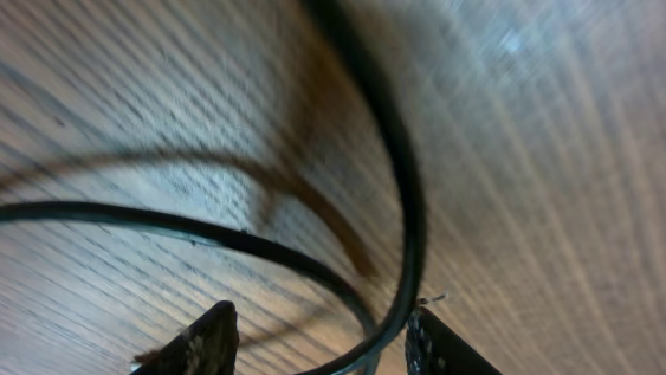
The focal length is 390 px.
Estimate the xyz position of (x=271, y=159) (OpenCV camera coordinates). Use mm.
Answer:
(-15, -7, 93)

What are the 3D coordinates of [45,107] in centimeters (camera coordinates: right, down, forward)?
(-6.6, -1.8, 8.6)

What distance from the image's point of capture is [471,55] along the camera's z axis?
0.257 feet

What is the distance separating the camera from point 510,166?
93 millimetres

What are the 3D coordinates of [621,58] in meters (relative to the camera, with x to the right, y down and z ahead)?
(0.059, -0.026, 0.078)

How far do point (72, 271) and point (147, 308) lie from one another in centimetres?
2.5

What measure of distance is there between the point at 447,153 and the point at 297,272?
0.055m

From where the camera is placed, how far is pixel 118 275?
0.116 meters

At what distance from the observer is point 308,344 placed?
13.4 centimetres

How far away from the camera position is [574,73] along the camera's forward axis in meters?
0.080

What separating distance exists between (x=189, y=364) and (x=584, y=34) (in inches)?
3.76

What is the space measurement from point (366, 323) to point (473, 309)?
3.5 centimetres

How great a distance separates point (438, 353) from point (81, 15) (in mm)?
95

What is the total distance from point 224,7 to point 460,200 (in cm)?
7.0

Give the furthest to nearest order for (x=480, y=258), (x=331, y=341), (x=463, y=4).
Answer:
(x=331, y=341)
(x=480, y=258)
(x=463, y=4)

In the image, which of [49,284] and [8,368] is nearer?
[49,284]

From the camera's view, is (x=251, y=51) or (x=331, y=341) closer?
(x=251, y=51)

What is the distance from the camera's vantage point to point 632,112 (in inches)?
3.33

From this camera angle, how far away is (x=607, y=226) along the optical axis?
0.336ft

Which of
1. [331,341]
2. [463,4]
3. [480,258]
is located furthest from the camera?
[331,341]

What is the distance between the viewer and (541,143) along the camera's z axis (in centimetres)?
8.9

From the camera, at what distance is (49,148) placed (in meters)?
0.092
